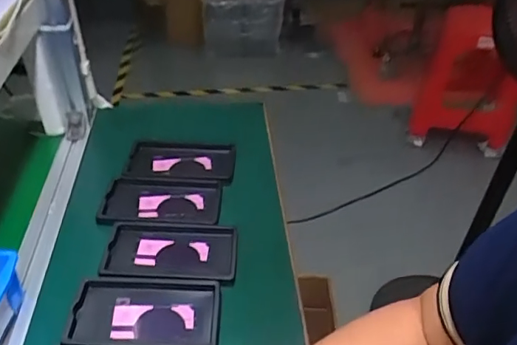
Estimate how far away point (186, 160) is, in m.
0.78
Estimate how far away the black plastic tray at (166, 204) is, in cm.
71.1
